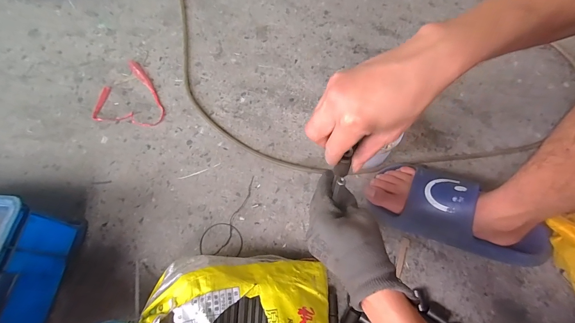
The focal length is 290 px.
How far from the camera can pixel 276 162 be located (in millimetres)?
561

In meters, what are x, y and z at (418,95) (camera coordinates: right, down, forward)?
(0.108, -0.055, 0.238)

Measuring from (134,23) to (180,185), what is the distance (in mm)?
489

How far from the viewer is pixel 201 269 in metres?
0.41

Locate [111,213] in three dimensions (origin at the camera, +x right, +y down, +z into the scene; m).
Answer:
(-0.330, 0.097, 0.538)

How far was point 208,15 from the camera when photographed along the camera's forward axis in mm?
749

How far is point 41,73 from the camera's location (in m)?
0.69

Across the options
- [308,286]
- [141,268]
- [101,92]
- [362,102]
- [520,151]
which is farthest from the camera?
[101,92]

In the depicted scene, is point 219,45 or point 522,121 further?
point 219,45

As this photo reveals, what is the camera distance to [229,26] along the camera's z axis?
2.393 ft

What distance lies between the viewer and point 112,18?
764 mm

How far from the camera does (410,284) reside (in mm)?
470

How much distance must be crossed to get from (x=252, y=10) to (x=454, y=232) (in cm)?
68.8

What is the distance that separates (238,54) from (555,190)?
24.55 inches

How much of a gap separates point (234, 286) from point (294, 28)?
0.60 meters

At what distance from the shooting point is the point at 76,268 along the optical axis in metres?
0.50

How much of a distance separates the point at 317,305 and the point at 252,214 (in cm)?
19.1

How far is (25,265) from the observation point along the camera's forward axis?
0.42 m

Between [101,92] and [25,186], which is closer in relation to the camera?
[25,186]

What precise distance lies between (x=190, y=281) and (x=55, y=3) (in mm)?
888

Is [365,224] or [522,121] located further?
[522,121]

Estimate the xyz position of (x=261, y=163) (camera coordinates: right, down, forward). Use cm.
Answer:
(-5.0, 0.3, 56.3)

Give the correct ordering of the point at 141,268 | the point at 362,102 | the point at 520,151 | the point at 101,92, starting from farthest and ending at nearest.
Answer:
the point at 101,92
the point at 520,151
the point at 141,268
the point at 362,102
